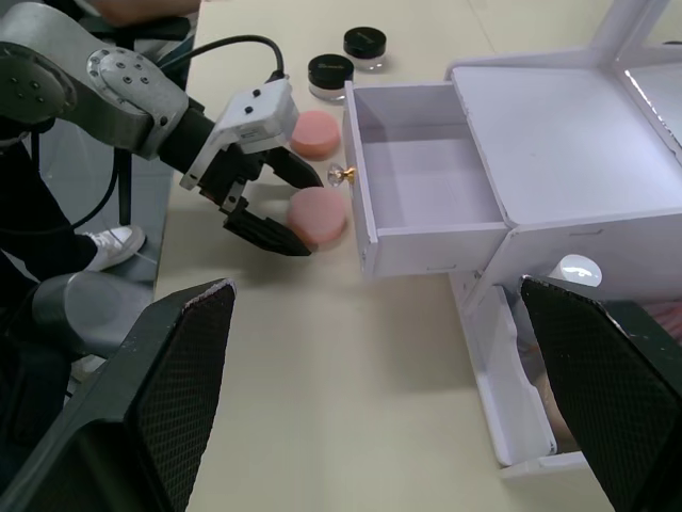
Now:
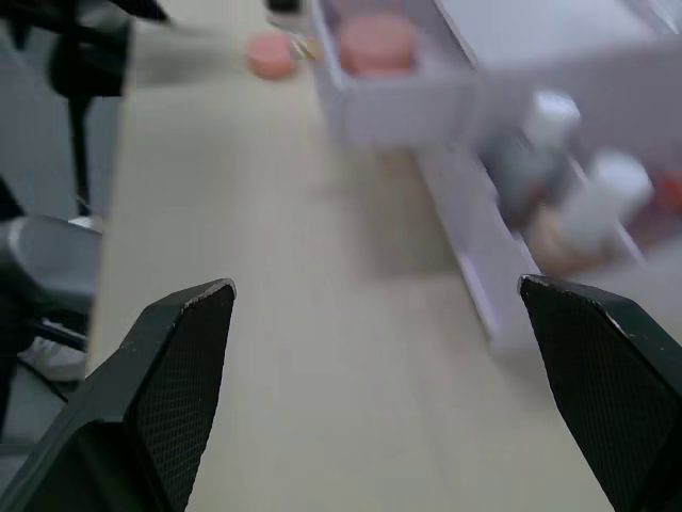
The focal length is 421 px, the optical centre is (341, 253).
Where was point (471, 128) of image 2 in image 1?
[498, 269]
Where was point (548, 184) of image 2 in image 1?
hidden
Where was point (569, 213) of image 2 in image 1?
hidden
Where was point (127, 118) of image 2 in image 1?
[172, 188]
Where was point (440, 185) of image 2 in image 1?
[465, 299]
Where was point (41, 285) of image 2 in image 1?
[83, 338]
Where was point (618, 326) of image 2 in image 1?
on the gripper
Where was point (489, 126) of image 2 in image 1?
[516, 268]
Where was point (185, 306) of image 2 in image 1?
on the gripper
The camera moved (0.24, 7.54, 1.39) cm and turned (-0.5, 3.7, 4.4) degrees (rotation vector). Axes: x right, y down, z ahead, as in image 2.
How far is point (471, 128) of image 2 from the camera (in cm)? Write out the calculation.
Match in image 1: (498, 269)
Lens distortion: small
With the camera's turn undone = (498, 269) rotated by (0.5, -3.7, -4.4) degrees = (468, 254)
Parallax in y = 254 − 128 = 126 px
Pixels from centre = 254 − 253 = 1 px
Depth = (focal length × move down − pixels from centre × move ahead) ÷ parallax = (421 × 7.54 − 1 × 1.39) ÷ 126 = (3174.34 − 1.39) ÷ 126 = 3172.95 ÷ 126 = 25.2 cm
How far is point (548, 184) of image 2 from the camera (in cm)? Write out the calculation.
Match in image 1: hidden, so can't triangulate
Estimated depth ≈ 24.3 cm
